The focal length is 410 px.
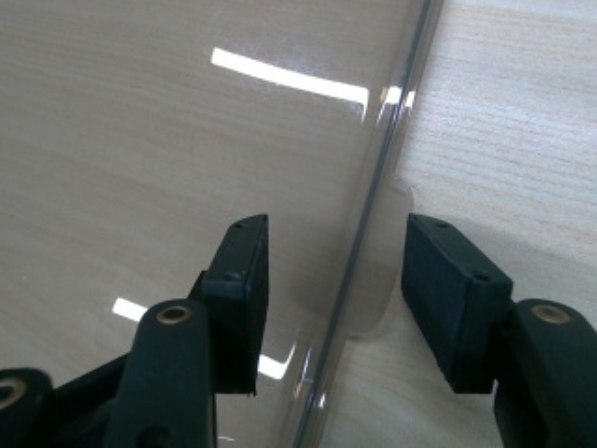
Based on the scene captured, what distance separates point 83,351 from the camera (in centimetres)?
13.6

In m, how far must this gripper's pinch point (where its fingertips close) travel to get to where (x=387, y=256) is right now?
0.015

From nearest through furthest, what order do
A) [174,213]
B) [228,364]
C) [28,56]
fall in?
[228,364], [174,213], [28,56]

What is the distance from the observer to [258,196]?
12.8 cm

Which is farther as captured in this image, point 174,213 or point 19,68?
point 19,68

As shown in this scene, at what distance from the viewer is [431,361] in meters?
0.106

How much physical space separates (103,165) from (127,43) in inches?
1.89

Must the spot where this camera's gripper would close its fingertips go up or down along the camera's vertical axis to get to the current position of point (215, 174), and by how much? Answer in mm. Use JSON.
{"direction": "up", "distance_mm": 23}

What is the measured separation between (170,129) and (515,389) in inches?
4.94

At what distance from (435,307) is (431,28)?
0.087 metres

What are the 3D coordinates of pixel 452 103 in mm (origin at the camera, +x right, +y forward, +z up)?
(44, 116, 35)

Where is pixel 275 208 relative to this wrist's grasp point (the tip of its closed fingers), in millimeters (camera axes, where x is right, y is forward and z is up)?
(-17, 13, 11)

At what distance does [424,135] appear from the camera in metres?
0.117

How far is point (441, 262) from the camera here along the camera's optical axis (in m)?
0.077

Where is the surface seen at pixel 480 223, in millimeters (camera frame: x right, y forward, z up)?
(49, 108, 0)

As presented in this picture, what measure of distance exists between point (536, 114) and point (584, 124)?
0.47 inches

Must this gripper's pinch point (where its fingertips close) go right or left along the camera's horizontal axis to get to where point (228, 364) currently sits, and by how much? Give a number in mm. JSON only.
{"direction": "left", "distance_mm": 22}

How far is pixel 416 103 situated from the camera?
119mm

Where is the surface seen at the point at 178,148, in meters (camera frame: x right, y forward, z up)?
(-0.041, 0.139, 0.026)

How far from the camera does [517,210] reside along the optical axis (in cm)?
10.6

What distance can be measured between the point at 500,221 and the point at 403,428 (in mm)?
60

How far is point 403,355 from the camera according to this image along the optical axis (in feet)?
0.354

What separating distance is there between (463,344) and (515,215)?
0.164 ft

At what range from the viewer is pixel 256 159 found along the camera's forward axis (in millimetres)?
130

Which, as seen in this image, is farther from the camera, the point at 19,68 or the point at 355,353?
the point at 19,68

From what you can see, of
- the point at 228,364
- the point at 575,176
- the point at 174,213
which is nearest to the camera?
the point at 228,364
